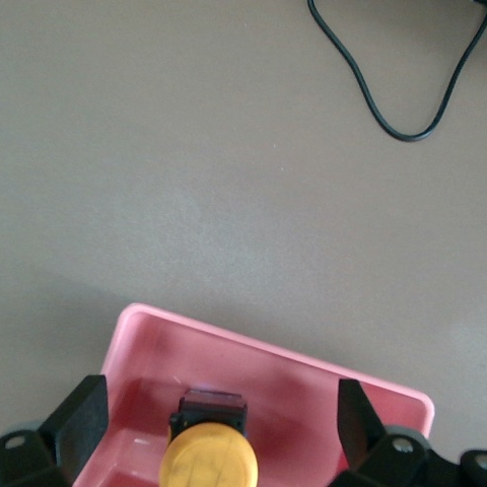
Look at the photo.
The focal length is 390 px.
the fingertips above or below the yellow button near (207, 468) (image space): above
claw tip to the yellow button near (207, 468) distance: 3.0 cm
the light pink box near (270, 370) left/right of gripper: right
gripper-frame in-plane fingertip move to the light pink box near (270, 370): 2.2 cm to the right / 2.4 cm down
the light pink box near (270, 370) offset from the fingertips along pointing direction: 7.0 cm
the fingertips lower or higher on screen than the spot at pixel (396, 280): lower
